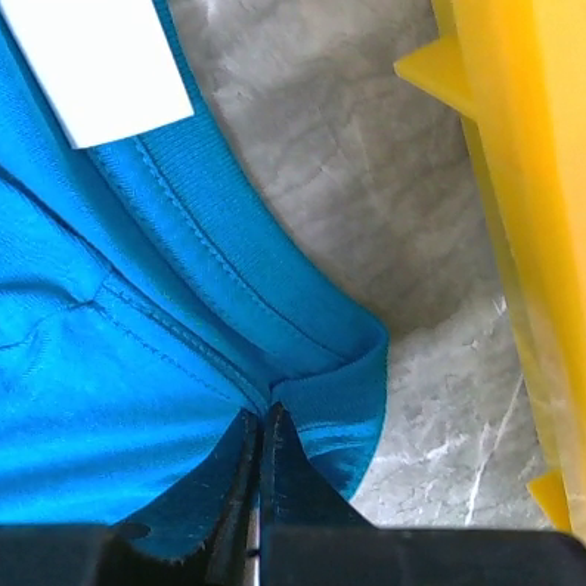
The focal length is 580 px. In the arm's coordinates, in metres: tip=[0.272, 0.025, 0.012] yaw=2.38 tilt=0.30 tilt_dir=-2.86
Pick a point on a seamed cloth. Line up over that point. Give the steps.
Seamed cloth: at (22, 338)
Spot straight below the gripper: (262, 413)
Gap right in the image: about -0.053 m
Gap up in the image: about 0.030 m
Image right, in the arm's axes = (cos(yaw), sin(yaw)) = (cos(2.38), sin(2.38)) = (-0.724, 0.690)
Image up, in the arm's axes = (-sin(yaw), cos(yaw)) = (-0.690, -0.724)
Move = gap right * image right + gap up * image up = -0.053 * (-0.724, 0.690) + 0.030 * (-0.690, -0.724) = (0.018, -0.058) m
Target = tip + move = (0.272, 0.025) + (0.018, -0.058) = (0.290, -0.033) m
Distance to move = sqrt(0.018^2 + (-0.058)^2) = 0.061 m
Lined up before the move (within 0.02 m)? 0.061 >= 0.02, so no
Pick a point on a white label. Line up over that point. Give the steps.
White label: at (96, 67)
Spot straight below the gripper: (262, 413)
Gap right in the image: about -0.027 m
Gap up in the image: about 0.085 m
Image right, in the arm's axes = (cos(yaw), sin(yaw)) = (cos(2.38), sin(2.38)) = (-0.724, 0.690)
Image up, in the arm's axes = (-sin(yaw), cos(yaw)) = (-0.690, -0.724)
Move = gap right * image right + gap up * image up = -0.027 * (-0.724, 0.690) + 0.085 * (-0.690, -0.724) = (-0.039, -0.080) m
Target = tip + move = (0.272, 0.025) + (-0.039, -0.080) = (0.233, -0.055) m
Distance to move = sqrt((-0.039)^2 + (-0.080)^2) = 0.089 m
Lined up before the move (within 0.02 m)? 0.089 >= 0.02, so no
